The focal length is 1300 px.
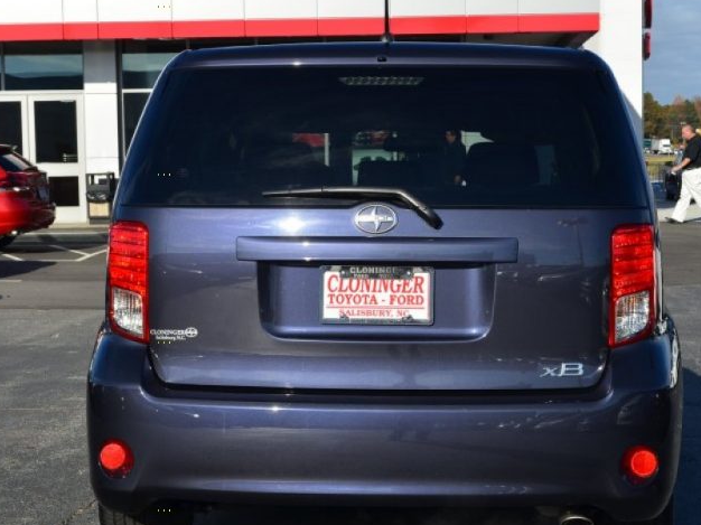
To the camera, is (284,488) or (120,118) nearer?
(284,488)

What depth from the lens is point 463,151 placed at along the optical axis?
13.2 ft

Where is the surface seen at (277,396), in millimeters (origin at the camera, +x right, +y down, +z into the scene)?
(-220, 403, 3900)

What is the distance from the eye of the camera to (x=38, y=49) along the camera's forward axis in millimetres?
26710

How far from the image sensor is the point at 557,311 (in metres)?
3.93

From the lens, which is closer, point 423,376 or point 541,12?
point 423,376

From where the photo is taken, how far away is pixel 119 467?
4016 millimetres

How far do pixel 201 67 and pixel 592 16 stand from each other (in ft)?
69.2

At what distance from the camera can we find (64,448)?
6572 mm

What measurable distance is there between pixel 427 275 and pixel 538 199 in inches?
16.3

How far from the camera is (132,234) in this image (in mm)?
4082

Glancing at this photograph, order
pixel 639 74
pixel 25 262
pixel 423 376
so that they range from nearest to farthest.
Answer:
pixel 423 376
pixel 25 262
pixel 639 74

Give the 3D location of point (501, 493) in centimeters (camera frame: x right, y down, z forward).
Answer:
(45, 69, 387)

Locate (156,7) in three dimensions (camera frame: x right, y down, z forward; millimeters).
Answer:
(-3747, -4926, 25313)

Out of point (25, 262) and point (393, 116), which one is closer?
point (393, 116)

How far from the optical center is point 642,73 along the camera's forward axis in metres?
24.3

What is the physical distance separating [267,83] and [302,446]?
1165mm

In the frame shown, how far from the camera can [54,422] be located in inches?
285

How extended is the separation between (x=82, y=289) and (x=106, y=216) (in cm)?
1174

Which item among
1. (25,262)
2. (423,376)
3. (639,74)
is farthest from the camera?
(639,74)

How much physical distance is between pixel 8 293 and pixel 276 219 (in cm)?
1071

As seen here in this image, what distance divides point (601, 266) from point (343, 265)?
788mm

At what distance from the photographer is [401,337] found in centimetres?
391
